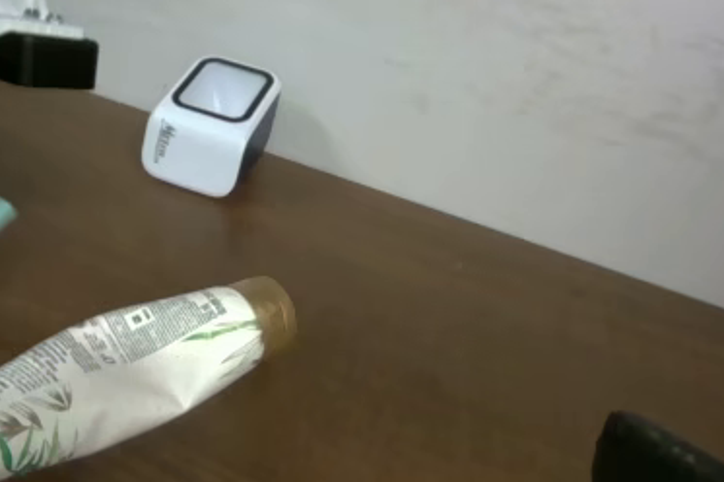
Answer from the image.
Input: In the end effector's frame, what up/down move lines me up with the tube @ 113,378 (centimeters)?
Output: It's 11.9 cm down.
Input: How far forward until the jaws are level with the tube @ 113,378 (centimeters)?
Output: 16.1 cm more.
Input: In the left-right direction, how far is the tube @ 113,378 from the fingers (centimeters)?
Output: 7.4 cm left, roughly.
